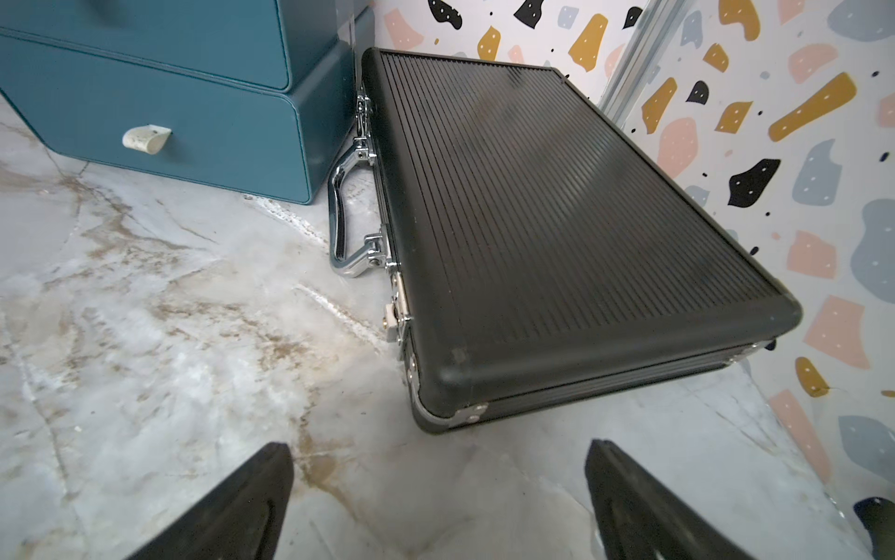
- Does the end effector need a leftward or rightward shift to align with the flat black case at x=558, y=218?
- Right.
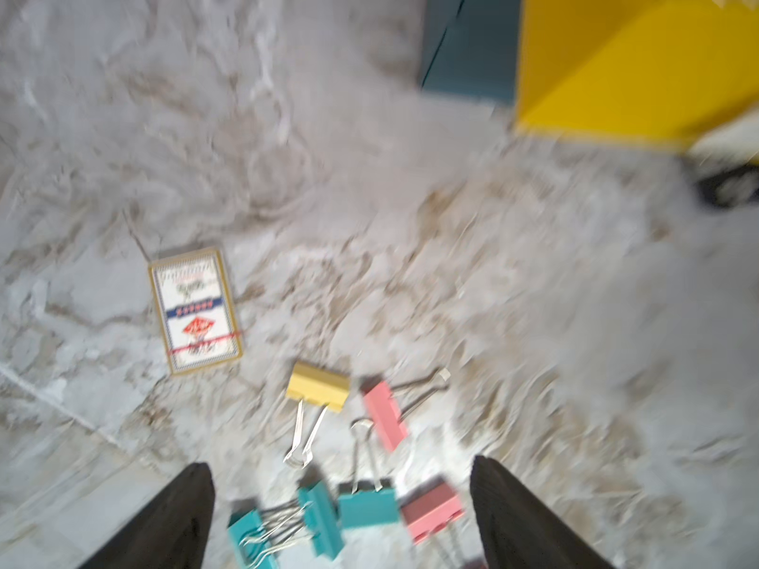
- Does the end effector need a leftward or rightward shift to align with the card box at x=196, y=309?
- Left.
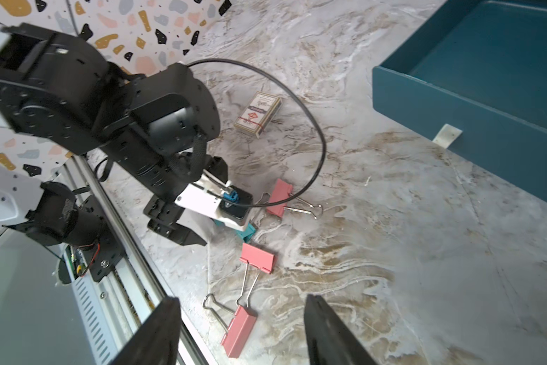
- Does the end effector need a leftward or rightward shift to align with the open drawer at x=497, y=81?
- Right.
